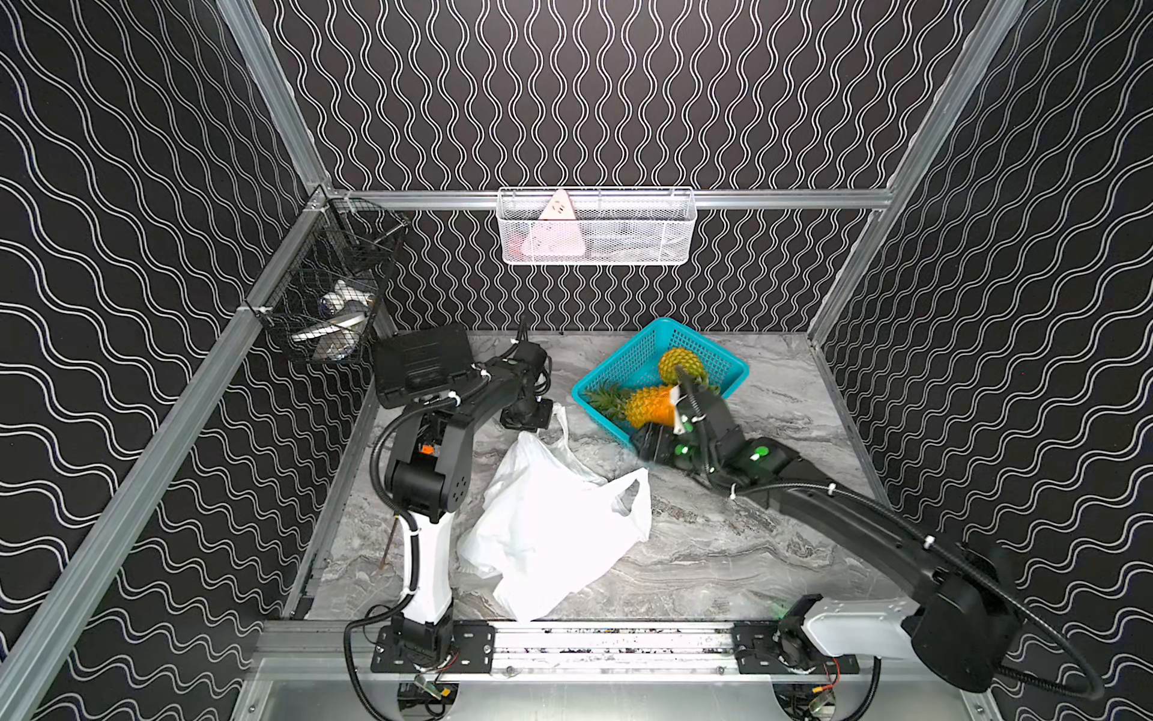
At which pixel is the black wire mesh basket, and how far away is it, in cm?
(321, 301), 85.9 cm
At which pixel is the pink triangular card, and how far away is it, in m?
(557, 232), 0.905 m
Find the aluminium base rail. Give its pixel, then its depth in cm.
(544, 649), 77.4 cm
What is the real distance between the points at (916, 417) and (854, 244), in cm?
42.7
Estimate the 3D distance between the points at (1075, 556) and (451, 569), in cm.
93.6
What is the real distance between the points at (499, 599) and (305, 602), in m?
0.38
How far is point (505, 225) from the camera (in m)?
0.87
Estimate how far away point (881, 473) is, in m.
1.00
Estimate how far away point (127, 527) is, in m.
0.50
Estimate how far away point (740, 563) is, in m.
0.86
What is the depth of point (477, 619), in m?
0.80
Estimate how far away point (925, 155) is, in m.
0.86
